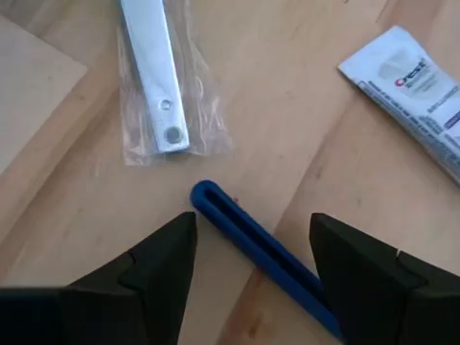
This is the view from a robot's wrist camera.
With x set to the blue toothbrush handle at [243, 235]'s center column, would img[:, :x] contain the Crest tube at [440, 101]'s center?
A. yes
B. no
B. no
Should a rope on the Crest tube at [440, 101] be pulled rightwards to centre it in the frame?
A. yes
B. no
B. no
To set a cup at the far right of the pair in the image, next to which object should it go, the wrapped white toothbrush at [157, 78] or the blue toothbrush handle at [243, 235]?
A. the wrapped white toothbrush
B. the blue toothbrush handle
B. the blue toothbrush handle
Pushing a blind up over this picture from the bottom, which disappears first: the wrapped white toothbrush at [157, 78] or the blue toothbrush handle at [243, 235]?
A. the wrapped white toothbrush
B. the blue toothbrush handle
B. the blue toothbrush handle
